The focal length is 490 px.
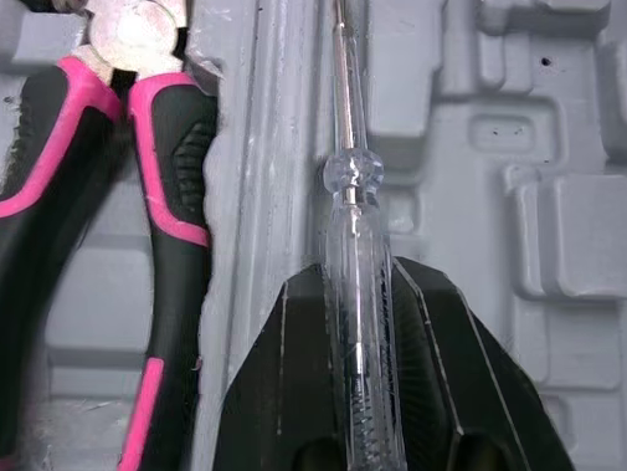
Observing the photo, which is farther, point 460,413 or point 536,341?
point 536,341

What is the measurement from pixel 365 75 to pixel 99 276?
0.266ft

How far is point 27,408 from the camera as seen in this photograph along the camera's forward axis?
0.380ft

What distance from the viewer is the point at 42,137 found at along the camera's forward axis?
11.4 centimetres

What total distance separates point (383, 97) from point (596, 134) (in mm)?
64

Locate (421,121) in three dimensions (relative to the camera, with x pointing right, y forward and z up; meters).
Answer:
(0.026, 0.119, 0.028)

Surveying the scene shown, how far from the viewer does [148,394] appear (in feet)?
0.334

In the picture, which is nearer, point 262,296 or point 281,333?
point 281,333

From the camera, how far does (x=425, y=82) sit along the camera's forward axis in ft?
0.394

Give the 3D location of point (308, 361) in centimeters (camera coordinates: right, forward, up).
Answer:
(-0.1, 6.5, -1.7)

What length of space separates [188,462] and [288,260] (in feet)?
0.157

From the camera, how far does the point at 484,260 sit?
127 mm

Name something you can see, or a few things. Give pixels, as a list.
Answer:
- clear-handled tester screwdriver [351,328]

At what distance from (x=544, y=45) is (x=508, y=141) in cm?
3.0

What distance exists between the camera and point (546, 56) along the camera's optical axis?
13.6 cm

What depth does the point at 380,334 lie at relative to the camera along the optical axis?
0.087 metres

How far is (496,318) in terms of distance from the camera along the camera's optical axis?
122 millimetres
